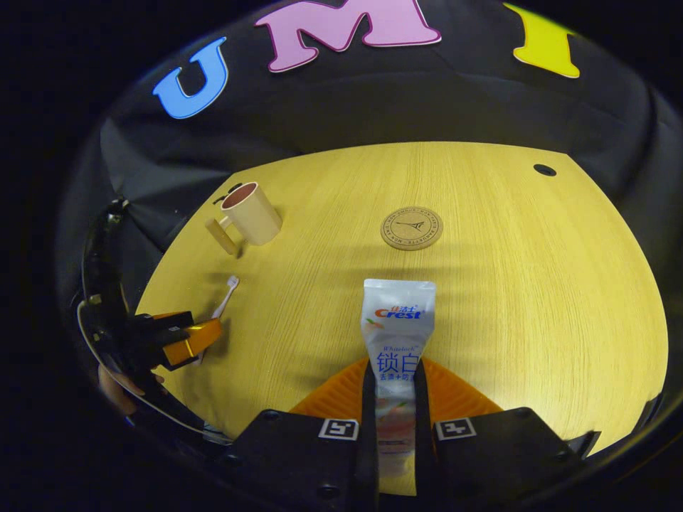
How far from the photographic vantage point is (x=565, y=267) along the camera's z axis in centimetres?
19.1

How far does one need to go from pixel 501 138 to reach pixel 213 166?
940 mm

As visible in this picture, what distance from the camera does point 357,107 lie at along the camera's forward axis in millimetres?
431

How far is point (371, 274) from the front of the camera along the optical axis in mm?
296

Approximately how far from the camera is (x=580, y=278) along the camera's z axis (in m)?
0.171

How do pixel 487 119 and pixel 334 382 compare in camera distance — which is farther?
pixel 487 119

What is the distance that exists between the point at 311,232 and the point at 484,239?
275 mm

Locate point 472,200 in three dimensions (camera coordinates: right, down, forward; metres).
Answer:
(0.211, -0.109, 0.323)

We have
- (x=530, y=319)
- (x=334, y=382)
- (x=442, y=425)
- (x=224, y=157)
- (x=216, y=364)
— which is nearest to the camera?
(x=442, y=425)

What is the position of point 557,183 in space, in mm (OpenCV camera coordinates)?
(415, -175, 277)

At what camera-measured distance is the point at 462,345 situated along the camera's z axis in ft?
0.647

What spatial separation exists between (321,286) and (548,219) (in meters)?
0.371

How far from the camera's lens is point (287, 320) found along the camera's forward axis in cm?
29.1

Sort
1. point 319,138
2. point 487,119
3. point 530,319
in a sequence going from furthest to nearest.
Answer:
1. point 319,138
2. point 487,119
3. point 530,319

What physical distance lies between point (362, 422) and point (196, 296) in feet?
1.485

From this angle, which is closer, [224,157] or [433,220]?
[433,220]

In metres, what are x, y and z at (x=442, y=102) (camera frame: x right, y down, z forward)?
(0.197, -0.391, 0.358)

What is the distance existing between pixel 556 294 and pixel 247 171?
91.0 cm

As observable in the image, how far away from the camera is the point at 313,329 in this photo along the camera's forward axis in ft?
0.886

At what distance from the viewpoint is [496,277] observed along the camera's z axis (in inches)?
9.00

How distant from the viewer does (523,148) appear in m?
0.374

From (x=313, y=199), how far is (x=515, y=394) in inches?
19.34

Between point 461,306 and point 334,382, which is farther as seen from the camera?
point 461,306
